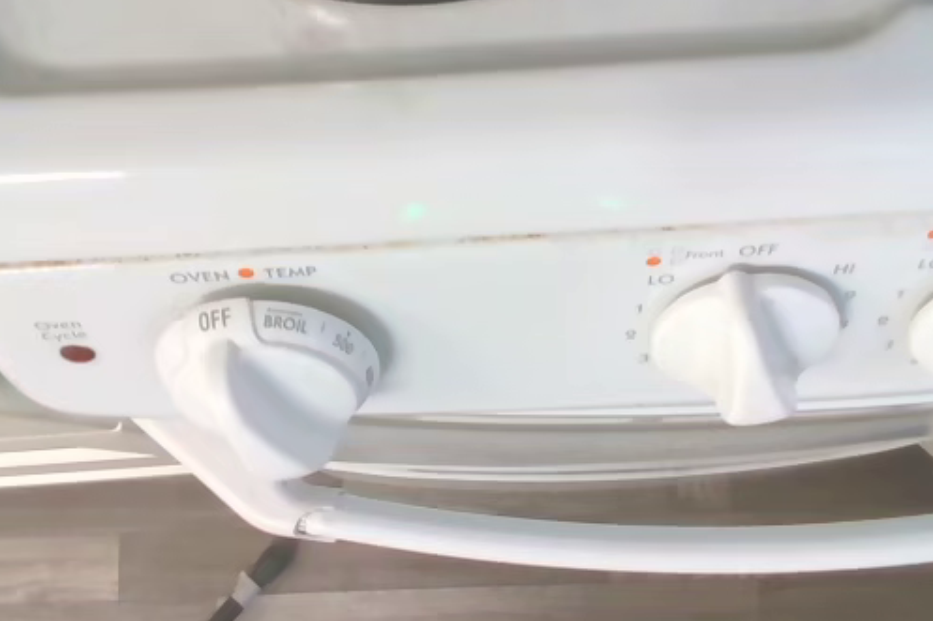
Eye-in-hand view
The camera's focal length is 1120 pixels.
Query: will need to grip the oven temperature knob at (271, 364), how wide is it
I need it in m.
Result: It measures about 0.054 m.
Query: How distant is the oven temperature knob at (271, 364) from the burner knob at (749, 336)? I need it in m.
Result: The distance is about 0.123 m.
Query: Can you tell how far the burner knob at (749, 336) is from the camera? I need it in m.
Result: I'd estimate 0.286 m.
